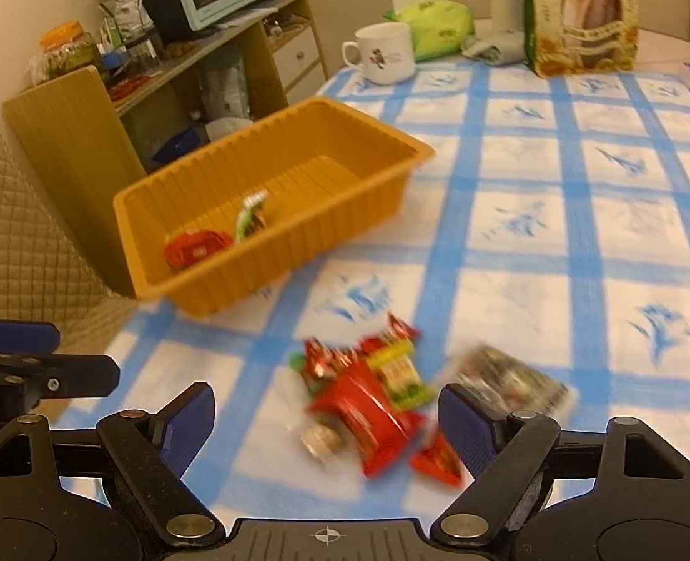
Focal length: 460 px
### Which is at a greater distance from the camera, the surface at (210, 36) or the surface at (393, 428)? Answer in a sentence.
The surface at (210, 36) is further away.

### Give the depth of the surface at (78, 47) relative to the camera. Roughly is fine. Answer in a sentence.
The camera is 87 cm from the surface at (78, 47).

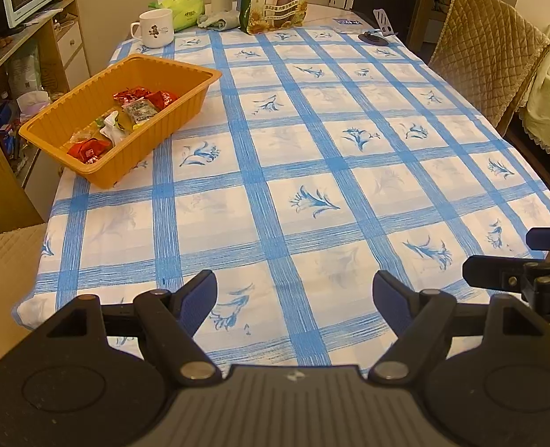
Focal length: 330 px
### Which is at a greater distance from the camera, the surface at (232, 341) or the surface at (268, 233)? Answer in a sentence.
The surface at (268, 233) is further away.

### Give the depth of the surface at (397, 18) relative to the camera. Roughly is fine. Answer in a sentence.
The camera is 114 cm from the surface at (397, 18).

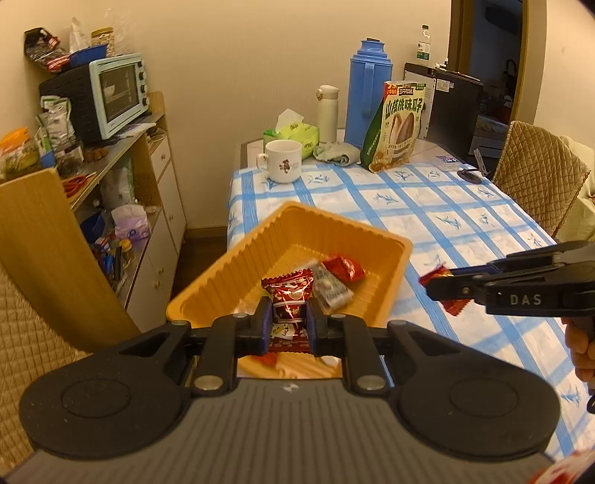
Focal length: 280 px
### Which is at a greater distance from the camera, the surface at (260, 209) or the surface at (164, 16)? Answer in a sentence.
The surface at (164, 16) is further away.

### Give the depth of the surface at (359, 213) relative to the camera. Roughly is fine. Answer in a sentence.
The camera is 55 cm from the surface at (359, 213).

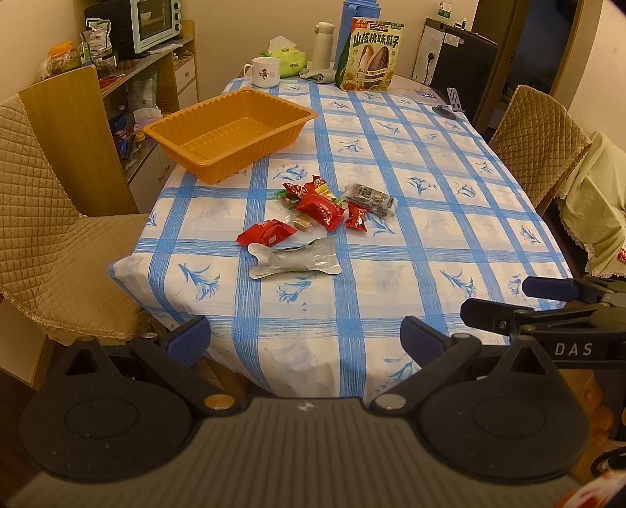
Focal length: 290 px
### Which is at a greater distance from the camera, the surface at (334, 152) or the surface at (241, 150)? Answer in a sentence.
The surface at (334, 152) is further away.

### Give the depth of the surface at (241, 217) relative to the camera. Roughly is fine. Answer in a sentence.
The camera is 42 cm from the surface at (241, 217).

